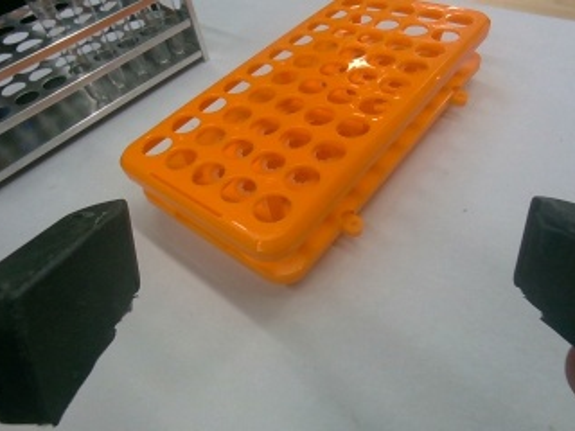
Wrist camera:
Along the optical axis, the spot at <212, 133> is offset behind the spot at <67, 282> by 16.5 cm.
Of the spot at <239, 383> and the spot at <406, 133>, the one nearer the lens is the spot at <239, 383>.
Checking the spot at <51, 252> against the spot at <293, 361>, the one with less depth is the spot at <51, 252>.
